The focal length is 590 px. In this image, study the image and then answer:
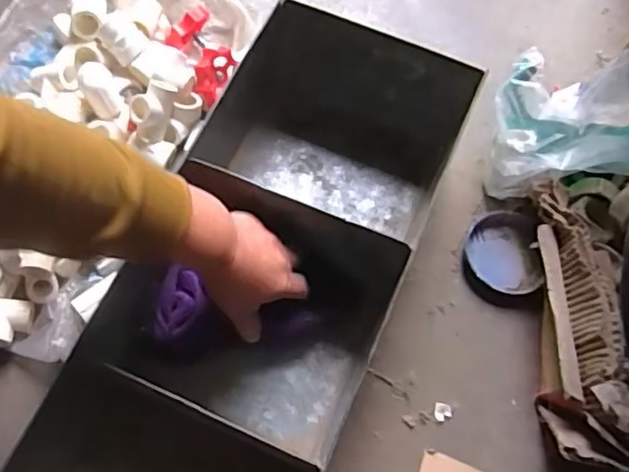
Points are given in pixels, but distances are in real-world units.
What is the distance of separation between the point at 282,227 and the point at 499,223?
0.834 feet

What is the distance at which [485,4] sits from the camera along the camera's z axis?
720 millimetres

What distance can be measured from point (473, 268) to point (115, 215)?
0.380 meters

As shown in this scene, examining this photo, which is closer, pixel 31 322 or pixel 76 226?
pixel 76 226

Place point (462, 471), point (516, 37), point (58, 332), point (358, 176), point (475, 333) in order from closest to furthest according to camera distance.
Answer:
point (462, 471)
point (58, 332)
point (475, 333)
point (358, 176)
point (516, 37)

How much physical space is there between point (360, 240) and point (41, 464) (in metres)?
0.327

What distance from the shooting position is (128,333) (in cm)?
46.7

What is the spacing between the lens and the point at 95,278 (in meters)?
0.538

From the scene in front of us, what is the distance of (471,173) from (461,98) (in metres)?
0.088

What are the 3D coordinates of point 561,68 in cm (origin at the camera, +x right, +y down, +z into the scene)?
(27.7, -19.0, 72.0)

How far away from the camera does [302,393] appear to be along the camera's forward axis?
1.759 ft

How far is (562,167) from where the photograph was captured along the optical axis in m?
0.558

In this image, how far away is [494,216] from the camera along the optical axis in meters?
0.616

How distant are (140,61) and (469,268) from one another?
0.391 m

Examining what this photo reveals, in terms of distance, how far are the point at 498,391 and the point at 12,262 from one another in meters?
0.460

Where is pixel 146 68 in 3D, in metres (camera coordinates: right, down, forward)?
(-0.173, -0.171, 0.599)

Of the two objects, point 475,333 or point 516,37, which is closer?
point 475,333

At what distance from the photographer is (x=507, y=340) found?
57.4 cm

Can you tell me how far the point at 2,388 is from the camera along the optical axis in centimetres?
50.8

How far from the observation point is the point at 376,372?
0.553 meters

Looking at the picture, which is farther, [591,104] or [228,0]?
[228,0]

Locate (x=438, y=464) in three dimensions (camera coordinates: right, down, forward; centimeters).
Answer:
(9.2, 17.1, 44.8)

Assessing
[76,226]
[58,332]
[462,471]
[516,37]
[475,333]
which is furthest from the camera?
[516,37]
